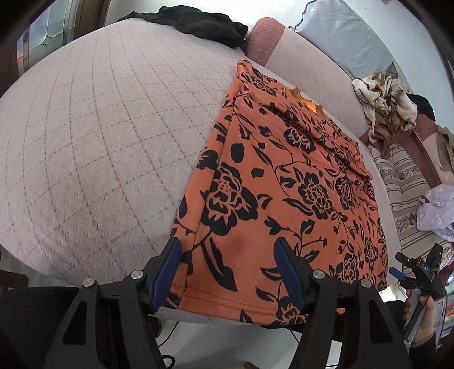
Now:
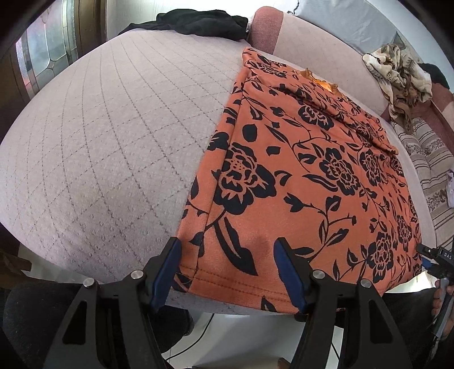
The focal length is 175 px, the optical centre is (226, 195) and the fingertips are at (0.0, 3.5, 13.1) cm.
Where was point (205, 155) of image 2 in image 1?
[195, 174]
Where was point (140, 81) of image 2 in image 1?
[133, 79]
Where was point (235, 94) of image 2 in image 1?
[226, 109]
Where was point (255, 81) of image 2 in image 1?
[247, 97]
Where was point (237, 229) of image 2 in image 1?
[221, 249]
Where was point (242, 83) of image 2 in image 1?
[234, 98]
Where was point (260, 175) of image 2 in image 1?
[244, 197]
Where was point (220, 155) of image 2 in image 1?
[209, 174]
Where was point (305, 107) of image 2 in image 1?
[291, 130]
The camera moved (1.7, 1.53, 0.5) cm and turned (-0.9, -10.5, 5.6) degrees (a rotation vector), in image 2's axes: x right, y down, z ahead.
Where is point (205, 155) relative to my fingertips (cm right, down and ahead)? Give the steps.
Match in image 1: (195, 174)
Lens distortion: small
Corrected for the turn = (195, 174) rotated by (0.9, 10.5, -5.6) degrees = (225, 173)
Shift in x = 225 - 205 = 20 px
Pixels from centre = 225 - 226 = -1 px
Depth = (focal length * move right - pixels from centre * move ahead) / shift = (175 * 1.7 - (-1) * 0.5) / 20 = (297.5 - (-0.5)) / 20 = 298 / 20 = 14.9 cm
Right of the camera = (x - centre x) * depth / focal length = (205 - 226) * 14.9 / 175 = -1.8 cm
Down from the camera = (y - centre y) * depth / focal length = (155 - 195) * 14.9 / 175 = -3.4 cm
Offset = (right, down, depth) - fingertips = (-1.8, -3.4, 14.9) - (0.0, 3.5, 13.1) = (-1.8, -6.9, 1.8) cm
Between the fingers? no
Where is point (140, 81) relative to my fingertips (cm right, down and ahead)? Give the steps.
Match in image 1: (133, 79)
Lens distortion: too large to triangulate
Depth by eye: about 21.1 cm
Right of the camera: about -13.9 cm
Down from the camera: about -18.3 cm
Offset = (right, down, depth) - fingertips = (-13.9, -18.3, 21.1) - (0.0, 3.5, 13.1) = (-13.9, -21.8, 8.0) cm
Between the fingers? no
